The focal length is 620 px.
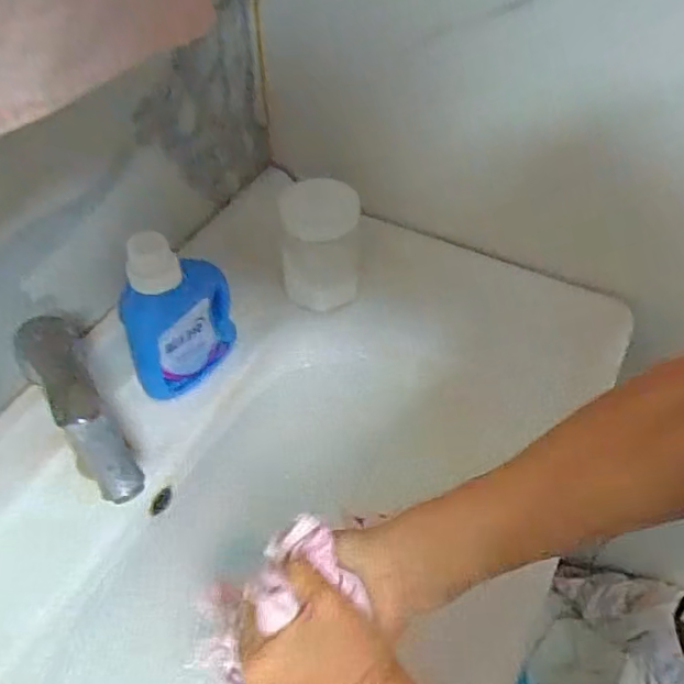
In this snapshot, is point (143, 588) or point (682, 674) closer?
point (143, 588)

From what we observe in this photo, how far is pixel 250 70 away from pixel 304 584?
55.6 cm

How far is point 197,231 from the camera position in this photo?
75.7 cm

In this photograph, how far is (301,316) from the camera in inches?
28.68

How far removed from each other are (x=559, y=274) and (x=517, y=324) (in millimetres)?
75

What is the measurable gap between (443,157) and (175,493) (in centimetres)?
46.2

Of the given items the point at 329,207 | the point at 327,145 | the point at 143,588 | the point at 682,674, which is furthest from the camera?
the point at 682,674

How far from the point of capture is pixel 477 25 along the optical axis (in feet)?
1.908

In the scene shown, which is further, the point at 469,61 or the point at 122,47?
the point at 469,61

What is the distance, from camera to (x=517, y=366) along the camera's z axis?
0.701 meters

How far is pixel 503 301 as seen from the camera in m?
0.720

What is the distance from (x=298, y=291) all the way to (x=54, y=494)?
0.325 meters

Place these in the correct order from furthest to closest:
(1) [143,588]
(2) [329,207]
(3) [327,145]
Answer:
1. (3) [327,145]
2. (2) [329,207]
3. (1) [143,588]

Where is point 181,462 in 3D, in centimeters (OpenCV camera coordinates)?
(-16.7, 12.5, 65.5)

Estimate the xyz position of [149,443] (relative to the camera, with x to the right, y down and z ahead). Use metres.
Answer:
(-0.196, 0.103, 0.638)

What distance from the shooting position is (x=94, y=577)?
578 millimetres

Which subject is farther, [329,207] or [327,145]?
[327,145]

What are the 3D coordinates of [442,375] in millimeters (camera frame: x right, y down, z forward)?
(115, 38, 716)

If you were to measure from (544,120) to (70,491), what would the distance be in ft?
1.921

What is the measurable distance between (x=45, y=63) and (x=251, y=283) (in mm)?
472

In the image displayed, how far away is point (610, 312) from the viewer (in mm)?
670

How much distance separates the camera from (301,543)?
1.402ft

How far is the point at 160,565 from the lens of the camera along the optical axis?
0.609 m
